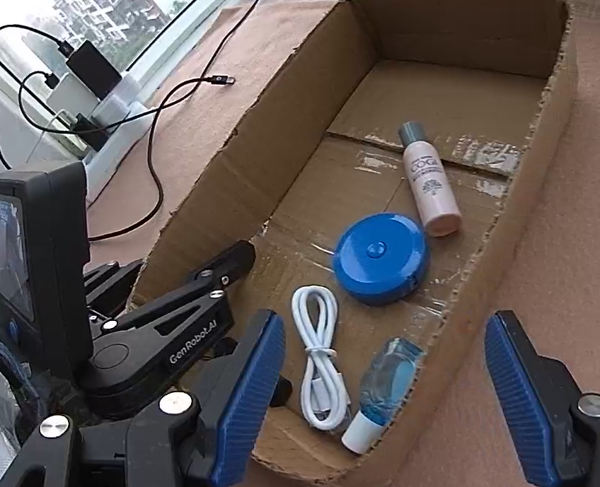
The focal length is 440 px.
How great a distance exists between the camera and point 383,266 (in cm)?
21.0

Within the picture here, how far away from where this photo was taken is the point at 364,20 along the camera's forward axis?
28.5 centimetres

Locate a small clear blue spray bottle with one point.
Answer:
(385, 384)

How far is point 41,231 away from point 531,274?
0.699ft

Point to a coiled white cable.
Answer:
(320, 359)

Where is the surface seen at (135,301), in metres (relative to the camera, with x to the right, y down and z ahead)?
(-0.097, 0.034, 0.242)

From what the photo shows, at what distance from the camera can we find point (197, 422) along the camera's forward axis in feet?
0.255

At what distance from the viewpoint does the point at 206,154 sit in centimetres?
37.8

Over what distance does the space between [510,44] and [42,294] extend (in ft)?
0.907

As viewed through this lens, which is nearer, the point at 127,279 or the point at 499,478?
the point at 499,478

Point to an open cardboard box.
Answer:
(523, 210)

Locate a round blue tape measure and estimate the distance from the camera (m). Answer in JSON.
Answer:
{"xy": [380, 256], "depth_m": 0.215}

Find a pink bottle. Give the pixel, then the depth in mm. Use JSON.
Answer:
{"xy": [429, 182], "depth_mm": 215}

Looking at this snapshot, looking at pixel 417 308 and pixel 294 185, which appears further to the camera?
pixel 294 185

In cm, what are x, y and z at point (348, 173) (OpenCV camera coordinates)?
(3.1, -4.5, 27.6)

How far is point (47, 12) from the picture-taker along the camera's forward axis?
1.428 feet

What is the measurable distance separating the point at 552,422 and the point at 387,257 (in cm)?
14.9

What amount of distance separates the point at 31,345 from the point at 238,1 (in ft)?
1.743

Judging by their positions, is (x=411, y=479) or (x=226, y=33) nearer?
(x=411, y=479)

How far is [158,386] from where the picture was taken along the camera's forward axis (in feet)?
0.570

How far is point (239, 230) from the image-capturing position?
282mm

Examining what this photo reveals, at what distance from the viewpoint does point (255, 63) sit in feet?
1.357
